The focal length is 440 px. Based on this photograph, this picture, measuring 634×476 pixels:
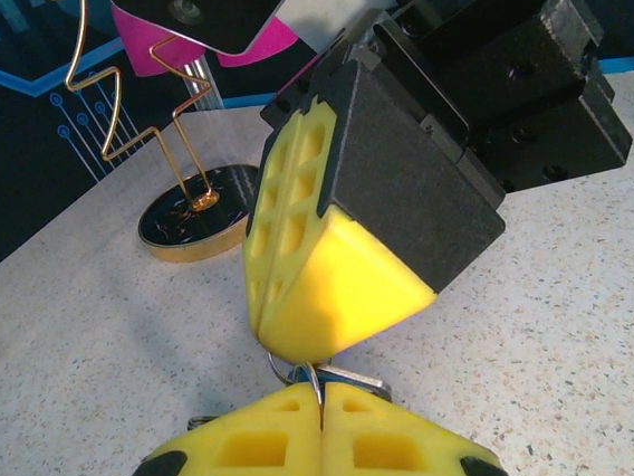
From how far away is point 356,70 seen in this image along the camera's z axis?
3.84 inches

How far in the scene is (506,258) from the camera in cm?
32.9

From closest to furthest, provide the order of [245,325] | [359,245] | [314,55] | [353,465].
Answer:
[353,465]
[359,245]
[245,325]
[314,55]

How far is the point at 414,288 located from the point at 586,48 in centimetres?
6.8

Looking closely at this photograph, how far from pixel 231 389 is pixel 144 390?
73 millimetres

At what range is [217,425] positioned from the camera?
72 mm

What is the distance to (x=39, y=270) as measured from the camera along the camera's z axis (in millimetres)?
499

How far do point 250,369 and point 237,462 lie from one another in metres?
0.25

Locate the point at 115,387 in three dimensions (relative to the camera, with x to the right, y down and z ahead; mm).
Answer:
(-156, 116, 332)

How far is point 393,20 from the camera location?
109 mm

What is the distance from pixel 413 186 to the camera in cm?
10.1

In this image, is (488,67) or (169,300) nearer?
(488,67)

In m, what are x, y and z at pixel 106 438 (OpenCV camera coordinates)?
(-0.147, 0.140, 0.297)

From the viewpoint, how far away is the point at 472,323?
0.962 ft

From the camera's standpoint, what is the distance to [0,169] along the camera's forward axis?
54.1 centimetres

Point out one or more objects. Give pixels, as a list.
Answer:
- thin wire ring (317, 384)

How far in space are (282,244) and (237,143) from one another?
1.826ft

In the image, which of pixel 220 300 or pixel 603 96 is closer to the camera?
pixel 603 96
